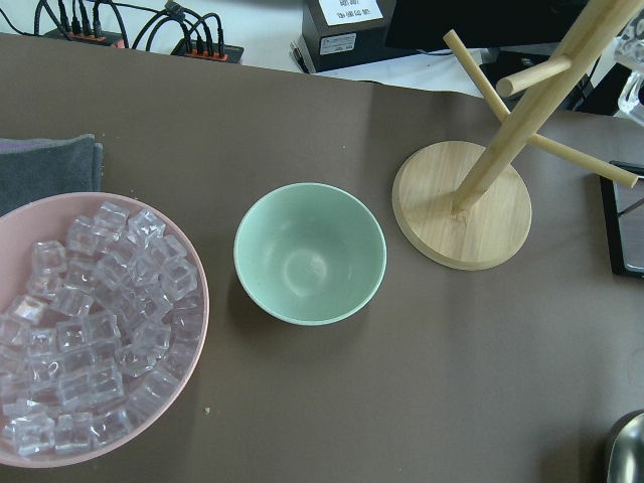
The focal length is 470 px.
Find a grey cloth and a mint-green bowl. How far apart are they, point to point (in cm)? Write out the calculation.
Grey cloth: at (38, 168), depth ≈ 47.1 cm
Mint-green bowl: at (309, 244), depth ≈ 45.8 cm
Gap across the image ≈ 28.6 cm
Depth gap = 47.1 - 45.8 = 1.3 cm
Distance = sqrt(gap across the image^2 + depth gap^2) = sqrt(28.6^2 + 1.3^2) = 28.6 cm
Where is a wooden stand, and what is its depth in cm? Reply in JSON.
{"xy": [459, 196], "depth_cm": 47.7}
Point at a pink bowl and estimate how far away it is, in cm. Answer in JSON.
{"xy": [43, 220], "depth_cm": 37.9}
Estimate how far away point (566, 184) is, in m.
0.528
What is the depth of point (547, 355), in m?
0.450
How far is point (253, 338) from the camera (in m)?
0.433
